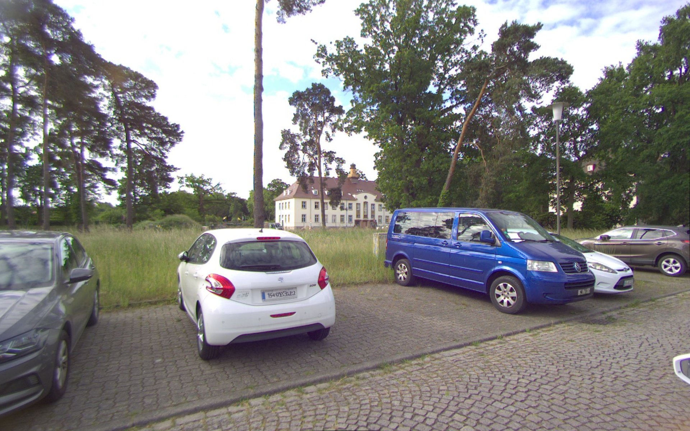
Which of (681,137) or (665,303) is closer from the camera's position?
(665,303)

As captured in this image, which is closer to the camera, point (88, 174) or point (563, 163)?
point (563, 163)

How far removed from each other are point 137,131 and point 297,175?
20649 millimetres

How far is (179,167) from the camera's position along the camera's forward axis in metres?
44.4

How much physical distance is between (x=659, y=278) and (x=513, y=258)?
25.9 ft

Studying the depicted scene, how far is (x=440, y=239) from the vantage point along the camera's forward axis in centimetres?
800

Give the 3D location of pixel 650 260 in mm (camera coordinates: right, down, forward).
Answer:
(10195, 1386, 11910)

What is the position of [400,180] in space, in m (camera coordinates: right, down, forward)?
(5.80, -3.98, 38.75)

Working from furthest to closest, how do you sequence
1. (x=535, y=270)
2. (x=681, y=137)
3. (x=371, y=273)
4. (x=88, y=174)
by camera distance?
(x=88, y=174)
(x=681, y=137)
(x=371, y=273)
(x=535, y=270)

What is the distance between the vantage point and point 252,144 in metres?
17.1

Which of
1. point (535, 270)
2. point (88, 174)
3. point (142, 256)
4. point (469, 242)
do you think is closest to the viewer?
point (535, 270)

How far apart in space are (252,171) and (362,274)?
966 cm

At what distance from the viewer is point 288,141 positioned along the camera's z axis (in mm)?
51795

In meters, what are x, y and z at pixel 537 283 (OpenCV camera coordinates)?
(3.27, 1.08, 6.08)

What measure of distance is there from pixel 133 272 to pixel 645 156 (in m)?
54.7

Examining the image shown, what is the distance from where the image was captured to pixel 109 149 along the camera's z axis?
1675 inches

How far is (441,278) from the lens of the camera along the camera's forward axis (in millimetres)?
7894

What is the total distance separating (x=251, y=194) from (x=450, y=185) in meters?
26.5

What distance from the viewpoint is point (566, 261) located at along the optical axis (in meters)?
6.45

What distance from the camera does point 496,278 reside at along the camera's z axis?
6.71 m

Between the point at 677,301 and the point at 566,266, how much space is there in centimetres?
354

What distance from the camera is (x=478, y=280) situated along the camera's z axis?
23.2 feet

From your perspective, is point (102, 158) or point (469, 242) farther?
point (102, 158)
